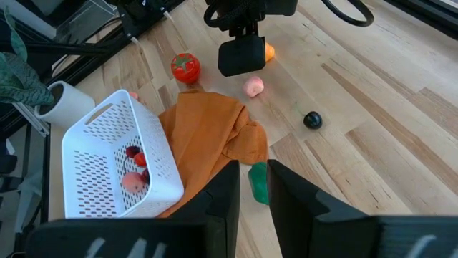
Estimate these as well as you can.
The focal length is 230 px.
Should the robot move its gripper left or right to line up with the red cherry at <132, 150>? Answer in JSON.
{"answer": "left"}
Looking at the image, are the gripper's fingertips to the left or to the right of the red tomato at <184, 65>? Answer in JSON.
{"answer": "right"}
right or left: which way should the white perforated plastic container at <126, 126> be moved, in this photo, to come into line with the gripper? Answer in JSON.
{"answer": "right"}
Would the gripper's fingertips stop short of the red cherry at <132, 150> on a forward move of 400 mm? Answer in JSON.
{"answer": false}
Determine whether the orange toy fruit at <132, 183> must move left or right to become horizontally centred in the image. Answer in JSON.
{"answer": "right"}
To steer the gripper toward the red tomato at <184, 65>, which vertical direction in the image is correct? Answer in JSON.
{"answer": "up"}
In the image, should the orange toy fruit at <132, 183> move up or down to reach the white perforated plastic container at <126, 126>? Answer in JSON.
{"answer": "up"}
